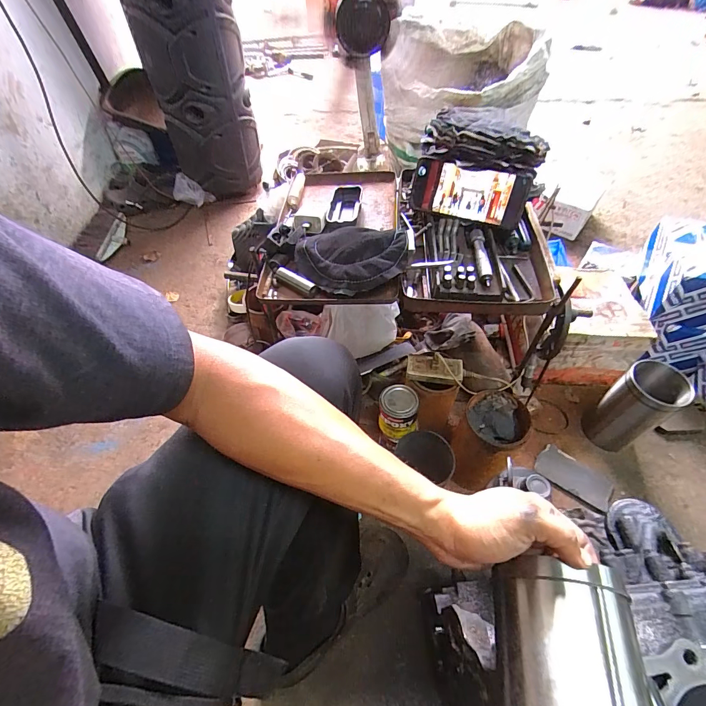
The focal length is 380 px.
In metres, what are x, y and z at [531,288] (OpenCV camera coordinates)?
(0.263, -0.094, 0.553)

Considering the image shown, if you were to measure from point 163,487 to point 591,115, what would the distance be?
7.102ft

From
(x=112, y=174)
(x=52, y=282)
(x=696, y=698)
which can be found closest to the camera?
(x=52, y=282)

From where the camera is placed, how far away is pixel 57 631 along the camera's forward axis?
202mm

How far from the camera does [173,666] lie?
0.274 m

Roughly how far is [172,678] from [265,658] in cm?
9.6

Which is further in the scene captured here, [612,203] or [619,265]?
[612,203]

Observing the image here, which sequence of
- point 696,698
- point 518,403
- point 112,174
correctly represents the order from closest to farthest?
point 696,698 → point 518,403 → point 112,174

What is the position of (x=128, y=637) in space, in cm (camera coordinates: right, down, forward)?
(-16.3, 20.6, 27.2)

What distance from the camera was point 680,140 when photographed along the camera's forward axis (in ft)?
5.153

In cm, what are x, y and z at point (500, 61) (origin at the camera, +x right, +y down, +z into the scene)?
(35.8, -70.7, 91.2)

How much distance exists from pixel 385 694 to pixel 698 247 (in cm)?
100.2

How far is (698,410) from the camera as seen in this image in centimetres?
81.1

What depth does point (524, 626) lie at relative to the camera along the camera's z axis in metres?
0.270

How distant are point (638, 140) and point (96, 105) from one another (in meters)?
2.077

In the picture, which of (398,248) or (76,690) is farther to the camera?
(398,248)

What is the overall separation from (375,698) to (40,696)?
0.500 m

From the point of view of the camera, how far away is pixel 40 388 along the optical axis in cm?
19.5

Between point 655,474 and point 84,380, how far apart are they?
36.97 inches

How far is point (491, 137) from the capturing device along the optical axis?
20.40 inches

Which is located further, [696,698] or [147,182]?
[147,182]

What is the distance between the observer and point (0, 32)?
893mm

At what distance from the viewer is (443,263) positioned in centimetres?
51.3
